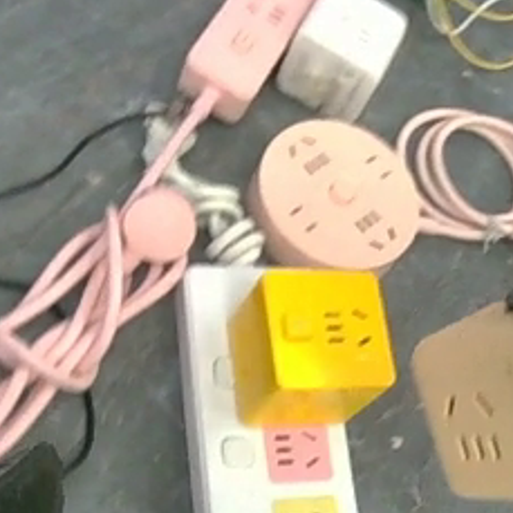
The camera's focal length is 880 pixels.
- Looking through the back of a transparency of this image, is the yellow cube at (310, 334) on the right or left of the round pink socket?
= left
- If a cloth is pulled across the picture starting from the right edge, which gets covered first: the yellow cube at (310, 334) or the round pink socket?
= the yellow cube
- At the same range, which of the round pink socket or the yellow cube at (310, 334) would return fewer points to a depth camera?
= the round pink socket
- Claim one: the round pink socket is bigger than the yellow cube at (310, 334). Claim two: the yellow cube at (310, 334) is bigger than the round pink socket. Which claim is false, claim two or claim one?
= claim one
